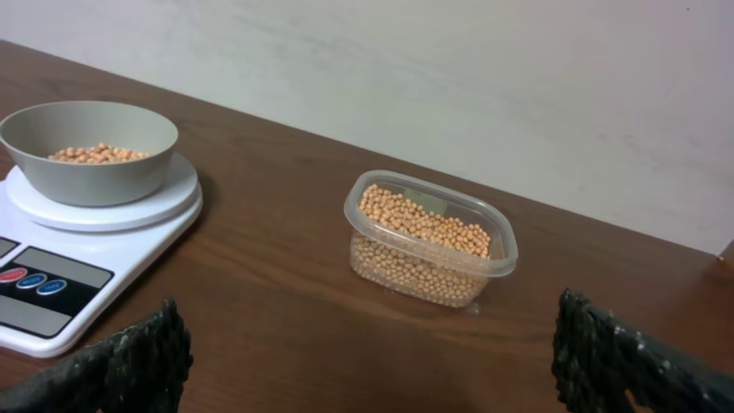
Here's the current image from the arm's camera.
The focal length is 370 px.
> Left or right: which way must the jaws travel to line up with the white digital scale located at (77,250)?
From what I can see, left.
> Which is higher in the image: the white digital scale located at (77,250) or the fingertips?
The white digital scale located at (77,250) is higher in the image.
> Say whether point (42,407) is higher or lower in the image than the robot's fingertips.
Point (42,407) is lower in the image.
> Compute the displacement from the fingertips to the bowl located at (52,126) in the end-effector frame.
It's 268 mm to the left, 1 mm up and 240 mm forward.
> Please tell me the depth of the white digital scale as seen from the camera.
The depth is 271 mm.
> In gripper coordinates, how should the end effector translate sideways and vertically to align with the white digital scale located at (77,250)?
To line the gripper up with the white digital scale located at (77,250) in its own frame, it should move 211 mm to the left and 72 mm down.
